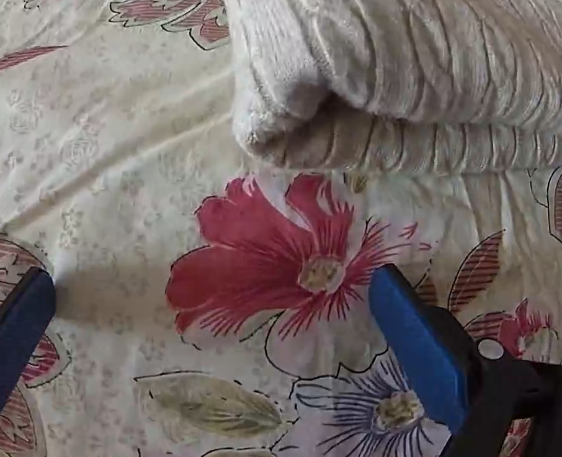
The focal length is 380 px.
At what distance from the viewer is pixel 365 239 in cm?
12.2

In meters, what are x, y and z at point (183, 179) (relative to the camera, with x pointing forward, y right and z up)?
(0.118, -0.031, 0.016)

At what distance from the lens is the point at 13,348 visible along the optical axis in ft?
0.242

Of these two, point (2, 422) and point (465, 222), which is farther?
point (465, 222)

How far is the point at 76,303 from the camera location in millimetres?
102

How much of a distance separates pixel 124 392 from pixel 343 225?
8.4 centimetres

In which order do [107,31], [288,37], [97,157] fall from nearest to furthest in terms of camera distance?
[288,37] < [97,157] < [107,31]

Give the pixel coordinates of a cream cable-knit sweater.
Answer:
(432, 33)

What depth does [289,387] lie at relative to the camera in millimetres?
105

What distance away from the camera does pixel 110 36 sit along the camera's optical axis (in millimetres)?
134

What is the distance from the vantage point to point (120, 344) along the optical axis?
0.331 ft

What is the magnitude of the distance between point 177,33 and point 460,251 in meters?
0.139

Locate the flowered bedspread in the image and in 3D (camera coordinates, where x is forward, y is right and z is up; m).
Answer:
(29,108), at (0.119, -0.097, 0.044)

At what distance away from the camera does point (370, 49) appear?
0.084 meters

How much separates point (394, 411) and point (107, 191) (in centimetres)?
11.5

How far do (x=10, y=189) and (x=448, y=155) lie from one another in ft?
0.498

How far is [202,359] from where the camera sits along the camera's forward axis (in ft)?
0.340

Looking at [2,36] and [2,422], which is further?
[2,36]

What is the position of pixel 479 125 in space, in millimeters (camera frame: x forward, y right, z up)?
(118, 71, 32)
